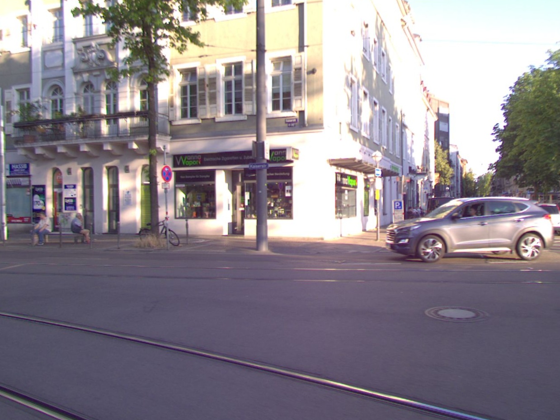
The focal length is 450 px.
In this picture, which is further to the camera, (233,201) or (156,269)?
(233,201)

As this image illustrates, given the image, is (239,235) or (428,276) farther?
(239,235)

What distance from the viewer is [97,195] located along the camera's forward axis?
76.8 ft

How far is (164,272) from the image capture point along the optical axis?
10654mm

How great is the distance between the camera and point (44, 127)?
2487 centimetres

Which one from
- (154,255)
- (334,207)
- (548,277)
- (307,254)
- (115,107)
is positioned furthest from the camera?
(115,107)

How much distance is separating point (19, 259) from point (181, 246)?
5.20m

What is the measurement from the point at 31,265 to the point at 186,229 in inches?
353

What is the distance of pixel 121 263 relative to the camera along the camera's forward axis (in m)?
12.9

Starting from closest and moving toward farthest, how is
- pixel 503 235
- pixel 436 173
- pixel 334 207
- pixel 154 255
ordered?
pixel 503 235 → pixel 154 255 → pixel 334 207 → pixel 436 173

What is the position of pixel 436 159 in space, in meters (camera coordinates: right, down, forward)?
(24.51, -7.67, 68.31)

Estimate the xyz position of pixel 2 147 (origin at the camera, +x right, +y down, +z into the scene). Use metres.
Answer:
(-15.02, -3.30, 26.24)

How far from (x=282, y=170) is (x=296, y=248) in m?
4.08

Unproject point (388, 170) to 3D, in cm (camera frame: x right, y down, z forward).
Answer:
(618, -215, 2505)

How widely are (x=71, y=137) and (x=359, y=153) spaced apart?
14676 mm

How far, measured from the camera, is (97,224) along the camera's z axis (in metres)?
23.4

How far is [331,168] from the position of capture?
19.4 m

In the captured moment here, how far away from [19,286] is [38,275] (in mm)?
1804

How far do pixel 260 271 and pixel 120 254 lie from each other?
753cm

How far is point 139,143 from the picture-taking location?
21.6 metres

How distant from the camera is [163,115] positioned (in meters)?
21.6

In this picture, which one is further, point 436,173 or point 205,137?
point 436,173

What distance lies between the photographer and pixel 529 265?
34.9ft
